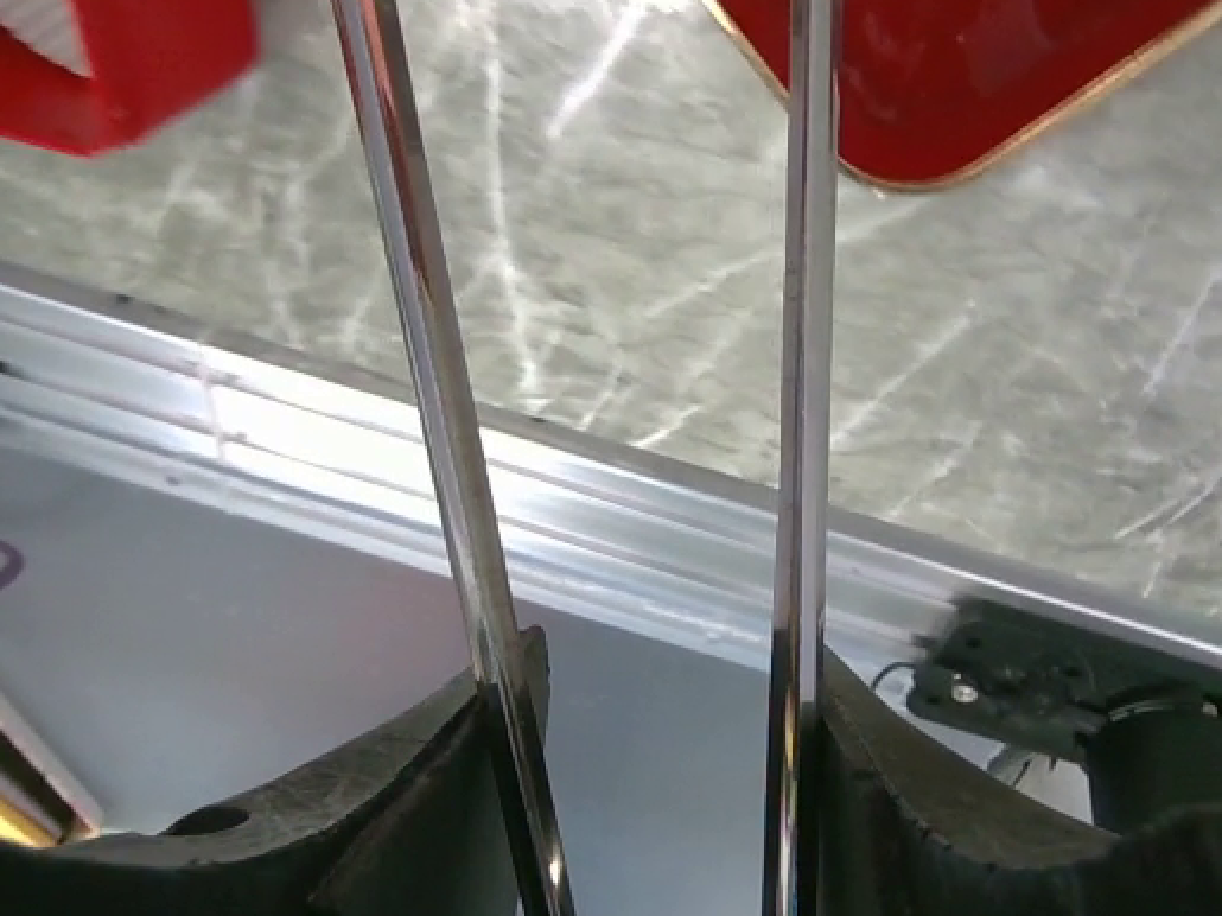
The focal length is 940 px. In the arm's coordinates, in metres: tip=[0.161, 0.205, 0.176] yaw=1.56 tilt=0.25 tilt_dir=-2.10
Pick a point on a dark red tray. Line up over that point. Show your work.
Dark red tray: pixel (959, 62)
Where the gripper would land: (663, 654)
Offset right in the picture ≈ 0.036 m
Offset up in the picture ≈ 0.043 m
Picture right, in the arm's axes = (cos(yaw), sin(yaw)) = (cos(1.56), sin(1.56)) = (0.011, 1.000)
Picture up, in the arm's axes = (-sin(yaw), cos(yaw)) = (-1.000, 0.011)
Move = offset right × picture right + offset up × picture up = 0.036 × (0.011, 1.000) + 0.043 × (-1.000, 0.011) = (-0.043, 0.036) m
New position = tip + move = (0.161, 0.205) + (-0.043, 0.036) = (0.118, 0.241) m
Length of the move = √((-0.043)² + 0.036²) = 0.056 m
Already lined up (within 0.02 m)? 0.056 ≥ 0.02, so no
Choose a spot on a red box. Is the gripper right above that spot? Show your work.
Red box: pixel (169, 39)
Where the gripper would land: (663, 654)
Offset right in the picture ≈ -0.156 m
Offset up in the picture ≈ 0.050 m
Picture right, in the arm's axes = (cos(yaw), sin(yaw)) = (cos(1.56), sin(1.56)) = (0.011, 1.000)
Picture up, in the arm's axes = (-sin(yaw), cos(yaw)) = (-1.000, 0.011)
Move = offset right × picture right + offset up × picture up = -0.156 × (0.011, 1.000) + 0.050 × (-1.000, 0.011) = (-0.052, -0.155) m
New position = tip + move = (0.161, 0.205) + (-0.052, -0.155) = (0.109, 0.050) m
Length of the move = √((-0.052)² + (-0.155)²) = 0.163 m
Lined up (within 0.02 m)? 0.163 ≥ 0.02, so no
